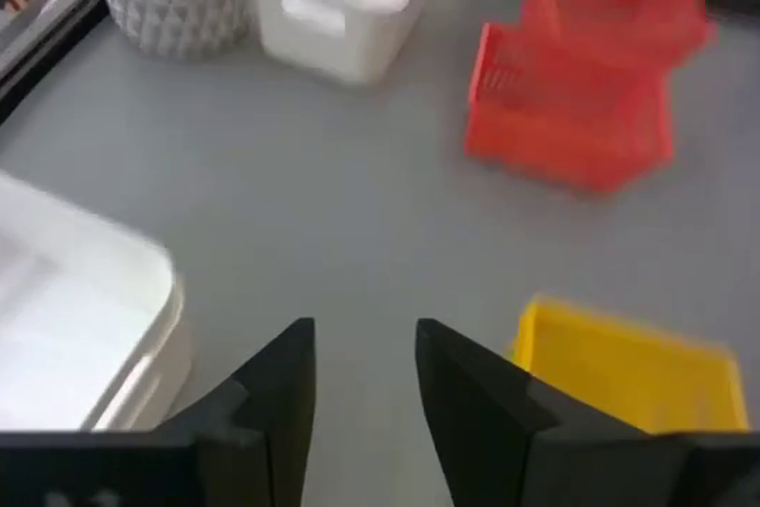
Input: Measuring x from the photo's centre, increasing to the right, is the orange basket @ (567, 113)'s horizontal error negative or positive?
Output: positive
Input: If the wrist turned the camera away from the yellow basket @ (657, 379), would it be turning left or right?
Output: left
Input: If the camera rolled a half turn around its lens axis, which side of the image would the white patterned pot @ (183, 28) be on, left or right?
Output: right
